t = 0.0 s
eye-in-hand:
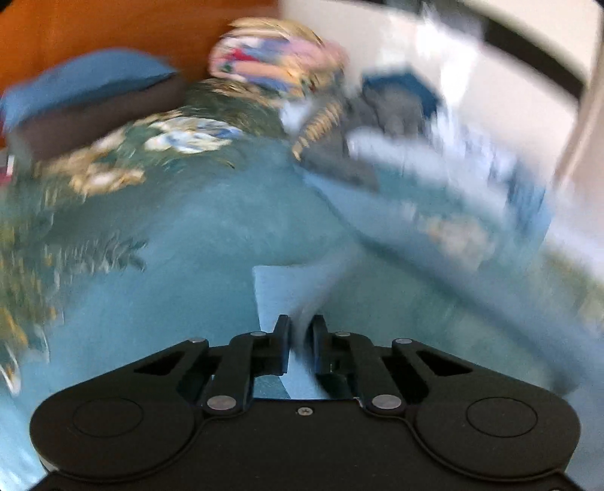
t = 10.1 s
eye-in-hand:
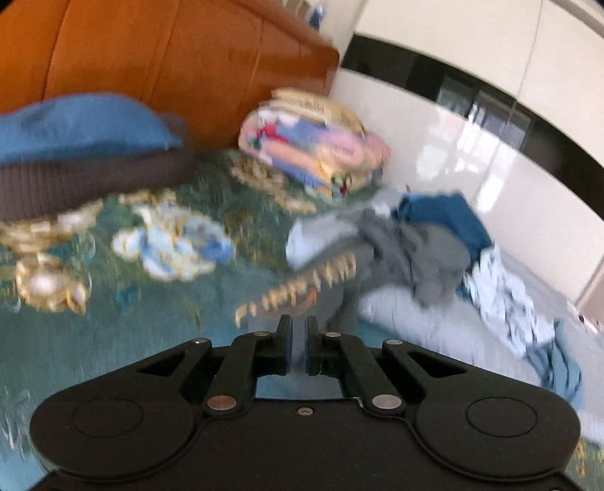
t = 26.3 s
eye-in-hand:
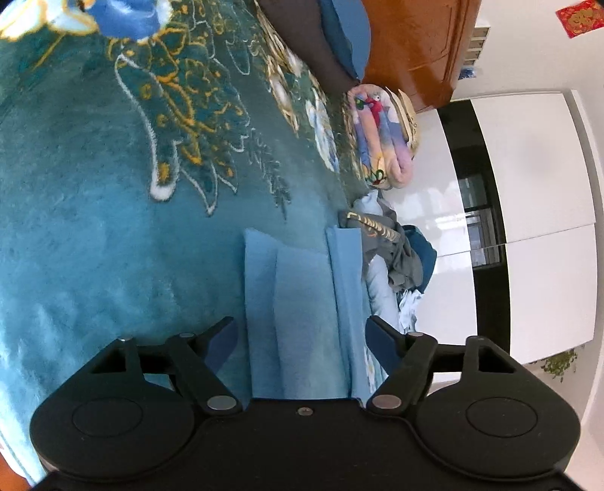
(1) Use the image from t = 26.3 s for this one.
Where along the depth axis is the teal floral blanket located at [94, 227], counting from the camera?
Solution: 0.091 m
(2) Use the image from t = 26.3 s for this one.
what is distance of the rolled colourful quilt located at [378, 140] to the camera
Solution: 1.019 m
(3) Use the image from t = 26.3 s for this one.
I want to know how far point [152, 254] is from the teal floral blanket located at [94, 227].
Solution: 0.033 m
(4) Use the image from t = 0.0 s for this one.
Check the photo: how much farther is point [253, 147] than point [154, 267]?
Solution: 0.230 m
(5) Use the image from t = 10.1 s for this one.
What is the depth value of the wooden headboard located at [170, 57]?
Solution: 0.513 m
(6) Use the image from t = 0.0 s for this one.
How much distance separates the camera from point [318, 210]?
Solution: 0.330 m
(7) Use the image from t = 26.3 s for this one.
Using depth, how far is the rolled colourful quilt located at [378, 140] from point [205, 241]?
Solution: 1.019 m
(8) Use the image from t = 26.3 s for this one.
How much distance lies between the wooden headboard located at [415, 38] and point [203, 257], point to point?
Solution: 0.997 m
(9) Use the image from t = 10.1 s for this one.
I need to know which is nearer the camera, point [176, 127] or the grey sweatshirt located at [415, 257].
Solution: the grey sweatshirt located at [415, 257]
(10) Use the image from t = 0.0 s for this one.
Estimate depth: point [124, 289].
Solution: 0.188 m
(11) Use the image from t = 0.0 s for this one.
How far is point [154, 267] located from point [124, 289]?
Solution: 0.034 m
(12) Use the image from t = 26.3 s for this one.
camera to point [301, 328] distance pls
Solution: 0.273 m
